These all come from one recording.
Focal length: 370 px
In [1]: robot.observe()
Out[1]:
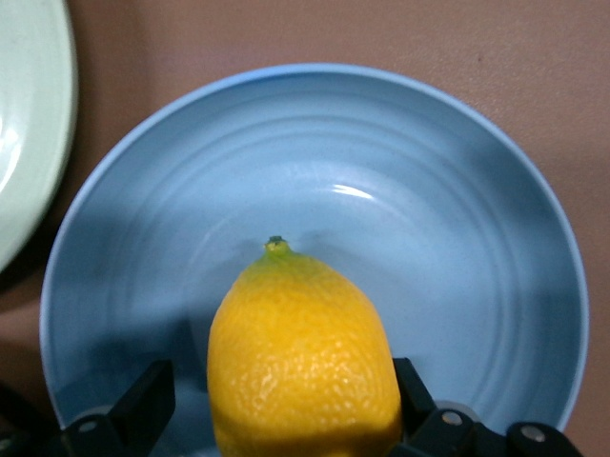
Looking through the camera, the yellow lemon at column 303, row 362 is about 9.5 centimeters away.
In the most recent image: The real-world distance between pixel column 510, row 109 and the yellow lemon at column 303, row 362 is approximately 12.7 centimeters.
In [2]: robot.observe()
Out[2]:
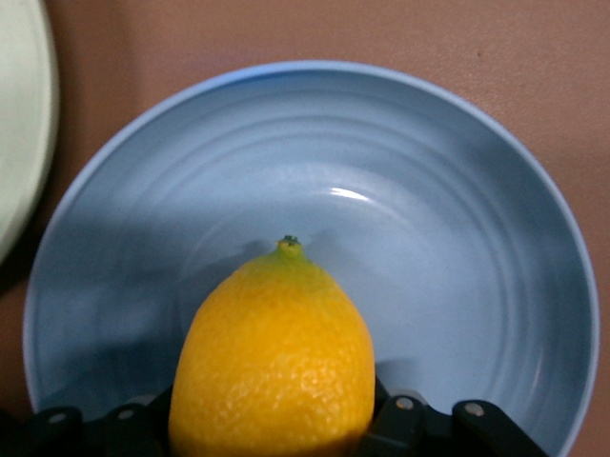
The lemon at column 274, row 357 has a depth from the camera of 9.0 centimeters.
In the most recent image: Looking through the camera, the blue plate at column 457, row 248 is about 13.5 centimeters away.
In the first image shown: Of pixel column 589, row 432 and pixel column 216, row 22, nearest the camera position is pixel column 216, row 22.
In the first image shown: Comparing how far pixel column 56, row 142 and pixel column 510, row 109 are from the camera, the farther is pixel column 510, row 109.
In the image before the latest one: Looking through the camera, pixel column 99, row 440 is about 9.6 centimeters away.
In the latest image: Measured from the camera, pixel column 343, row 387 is 9.2 centimeters away.
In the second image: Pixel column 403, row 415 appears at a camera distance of 10.2 centimeters.
